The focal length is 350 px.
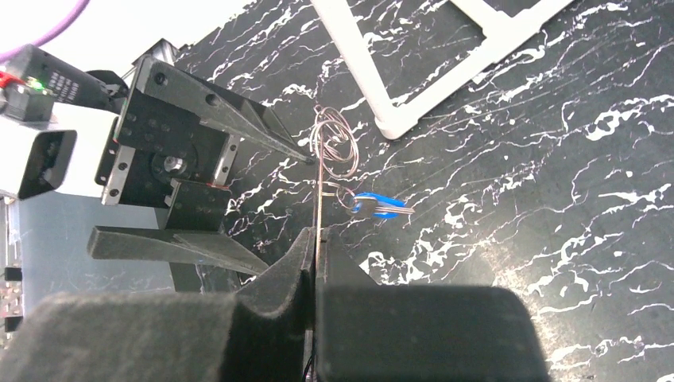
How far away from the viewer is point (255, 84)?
2.038 ft

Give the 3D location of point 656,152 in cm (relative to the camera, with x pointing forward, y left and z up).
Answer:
(37.5, -35.0, 4.6)

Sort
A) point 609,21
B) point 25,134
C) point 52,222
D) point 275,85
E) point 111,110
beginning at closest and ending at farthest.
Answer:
point 25,134
point 111,110
point 609,21
point 275,85
point 52,222

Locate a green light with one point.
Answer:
(32, 82)

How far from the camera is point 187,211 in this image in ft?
0.91

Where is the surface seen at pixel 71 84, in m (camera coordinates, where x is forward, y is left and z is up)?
(0.250, 0.195, 0.081)

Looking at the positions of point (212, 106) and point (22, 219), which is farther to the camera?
point (22, 219)

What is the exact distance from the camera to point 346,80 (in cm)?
55.0

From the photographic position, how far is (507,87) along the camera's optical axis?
1.486ft

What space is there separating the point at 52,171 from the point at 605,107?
0.54 meters

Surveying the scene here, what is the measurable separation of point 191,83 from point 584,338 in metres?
0.44

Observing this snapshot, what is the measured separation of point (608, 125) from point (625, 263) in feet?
0.52

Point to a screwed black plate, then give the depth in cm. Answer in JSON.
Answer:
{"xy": [171, 159], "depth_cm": 26.7}

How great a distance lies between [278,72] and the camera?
1.995 ft

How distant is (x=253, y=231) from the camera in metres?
0.54

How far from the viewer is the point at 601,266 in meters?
0.37

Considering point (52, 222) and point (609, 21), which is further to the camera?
point (52, 222)

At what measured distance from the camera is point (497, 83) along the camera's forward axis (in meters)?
0.46

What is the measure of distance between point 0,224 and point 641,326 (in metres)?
1.20
